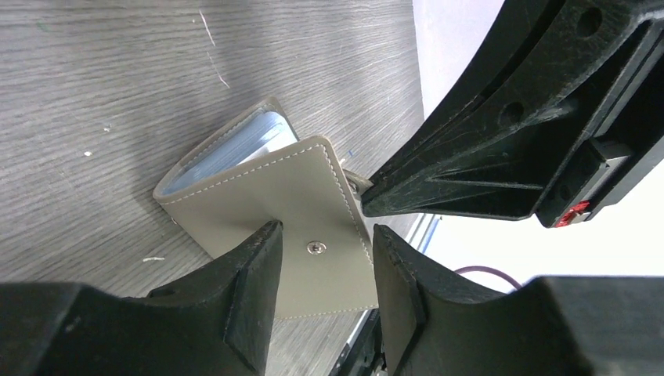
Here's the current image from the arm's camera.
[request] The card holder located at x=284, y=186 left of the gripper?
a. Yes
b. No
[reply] a
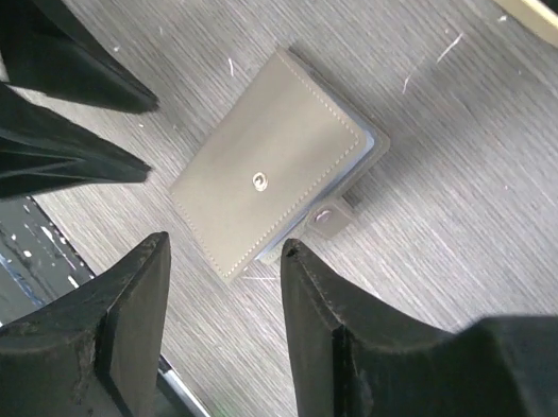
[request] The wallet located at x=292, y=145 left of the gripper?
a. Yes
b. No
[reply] b
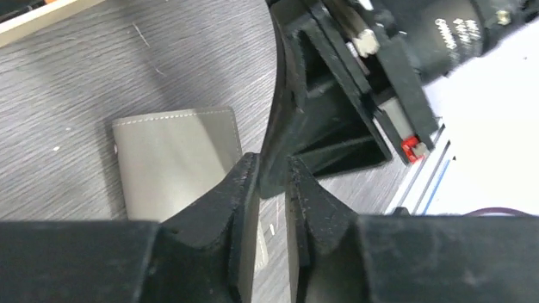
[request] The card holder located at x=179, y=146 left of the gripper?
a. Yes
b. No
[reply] a
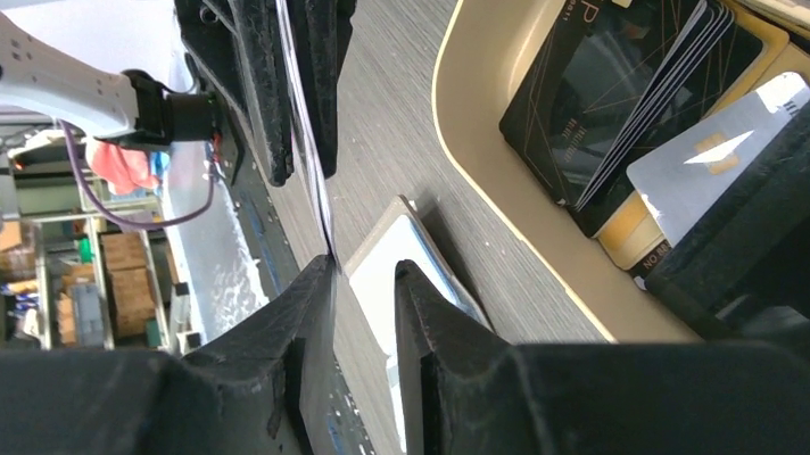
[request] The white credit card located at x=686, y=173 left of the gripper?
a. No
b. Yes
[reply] a
